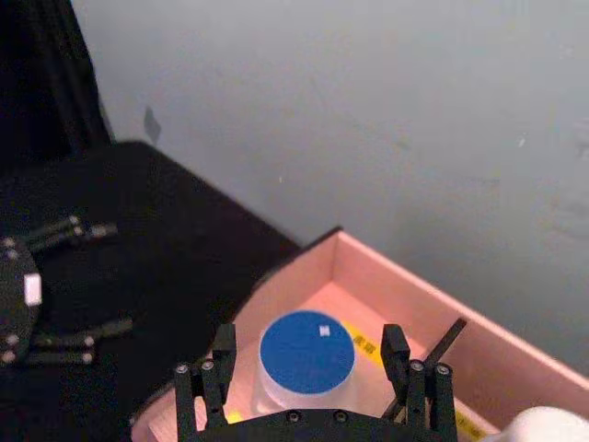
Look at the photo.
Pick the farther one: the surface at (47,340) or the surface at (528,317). The surface at (528,317)
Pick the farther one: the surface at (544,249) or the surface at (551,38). The surface at (544,249)
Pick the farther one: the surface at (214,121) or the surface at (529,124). The surface at (214,121)
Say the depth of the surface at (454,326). 22.3 cm
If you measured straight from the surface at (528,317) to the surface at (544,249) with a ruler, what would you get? 6.9 cm
